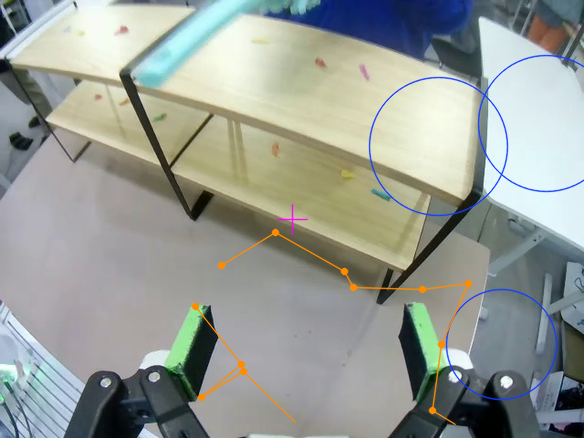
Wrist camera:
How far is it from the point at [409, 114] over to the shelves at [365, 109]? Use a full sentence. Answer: The actual distance between the point at [409, 114] and the shelves at [365, 109] is close to 0.048 m.
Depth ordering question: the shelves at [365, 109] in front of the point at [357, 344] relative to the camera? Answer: Yep.
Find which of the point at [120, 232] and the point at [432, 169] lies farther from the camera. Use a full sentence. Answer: Comparing how far the point at [120, 232] and the point at [432, 169] are from the camera, the farther is the point at [120, 232].
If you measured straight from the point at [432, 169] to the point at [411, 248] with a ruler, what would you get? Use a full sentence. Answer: The distance from the point at [432, 169] to the point at [411, 248] is 0.185 m.
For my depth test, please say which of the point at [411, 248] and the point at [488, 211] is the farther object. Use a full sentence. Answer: From the camera's viewpoint, the farther of the point at [411, 248] and the point at [488, 211] is the point at [488, 211].
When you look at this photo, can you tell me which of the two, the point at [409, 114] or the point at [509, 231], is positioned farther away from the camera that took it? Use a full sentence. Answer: Looking at the point at [409, 114] and the point at [509, 231], the one further back is the point at [509, 231].
